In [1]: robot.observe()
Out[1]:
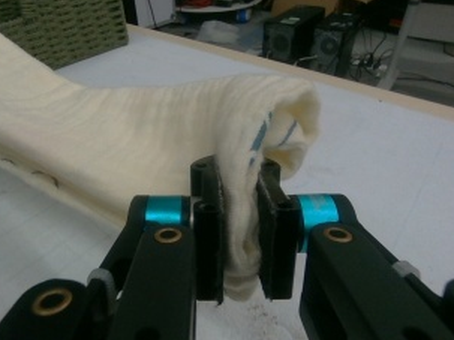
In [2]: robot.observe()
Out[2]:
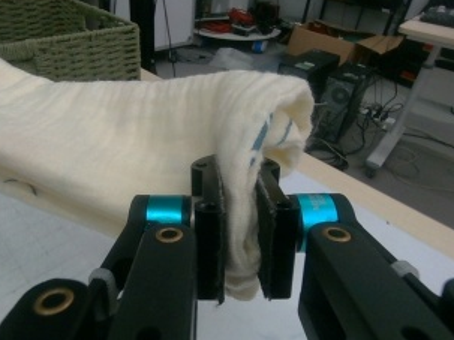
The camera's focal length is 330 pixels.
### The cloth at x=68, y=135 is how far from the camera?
0.154m from the camera.

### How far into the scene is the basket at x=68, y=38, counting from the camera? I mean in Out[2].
0.387m or so.

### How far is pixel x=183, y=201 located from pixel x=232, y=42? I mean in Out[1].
Roughly 2.634m.

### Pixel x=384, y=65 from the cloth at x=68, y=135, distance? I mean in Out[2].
Just about 2.871m.

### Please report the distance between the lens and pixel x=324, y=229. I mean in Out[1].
0.070m.

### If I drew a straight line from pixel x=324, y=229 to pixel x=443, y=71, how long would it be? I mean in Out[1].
~2.427m

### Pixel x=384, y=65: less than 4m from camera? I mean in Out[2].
yes

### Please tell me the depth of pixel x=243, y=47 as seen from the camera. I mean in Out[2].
It's roughly 2.997m from the lens.

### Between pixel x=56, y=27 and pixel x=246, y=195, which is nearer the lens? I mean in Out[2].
Should be pixel x=246, y=195.

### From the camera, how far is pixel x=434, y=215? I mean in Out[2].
About 1.441m from the camera.

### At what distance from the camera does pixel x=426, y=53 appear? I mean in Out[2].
2.428m or so.

